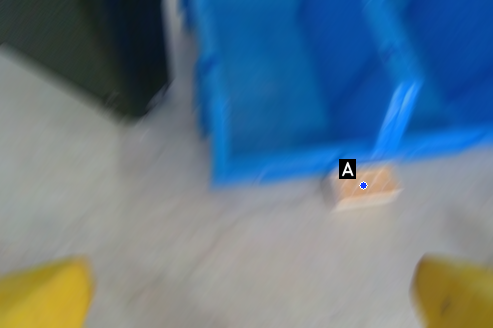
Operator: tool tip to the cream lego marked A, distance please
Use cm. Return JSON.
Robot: {"answer_cm": 24.0}
